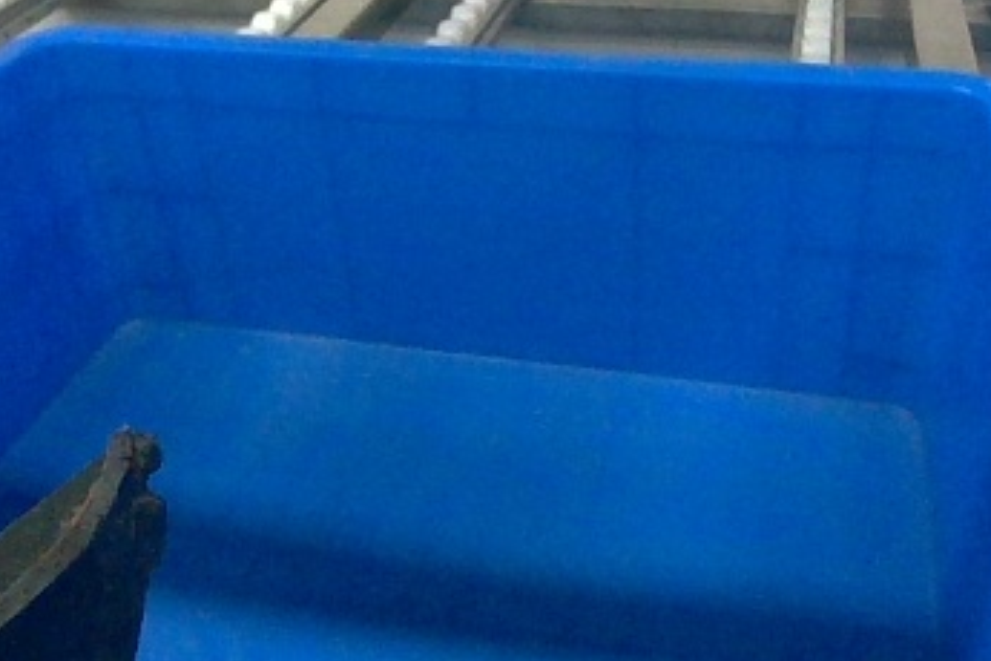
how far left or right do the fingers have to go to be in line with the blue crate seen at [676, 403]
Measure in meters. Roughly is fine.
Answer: Right by 0.06 m
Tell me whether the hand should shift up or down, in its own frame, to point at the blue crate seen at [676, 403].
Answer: Down
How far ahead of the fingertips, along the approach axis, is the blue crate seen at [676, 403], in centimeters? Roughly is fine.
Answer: 34 cm
